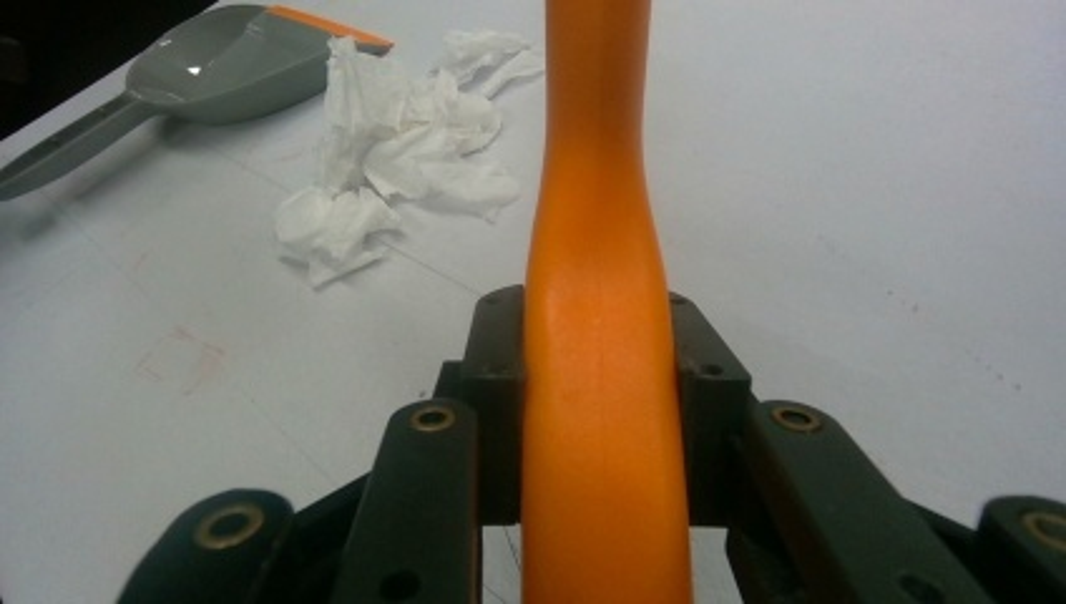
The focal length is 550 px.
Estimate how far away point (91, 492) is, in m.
0.228
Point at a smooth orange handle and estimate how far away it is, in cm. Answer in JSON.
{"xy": [604, 509], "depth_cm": 6.7}
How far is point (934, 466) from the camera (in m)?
0.161
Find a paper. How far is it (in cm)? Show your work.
Location: (408, 124)
Edges: (323, 143), (514, 178)
Size in pixels = √((514 − 323)² + (178 − 143)²) = 194 px
True size ≈ 9.8 cm
Distance from the camera = focal length × true size ÷ size in pixels = 550 × 9.8 ÷ 194 = 27.8 cm
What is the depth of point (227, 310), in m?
0.272
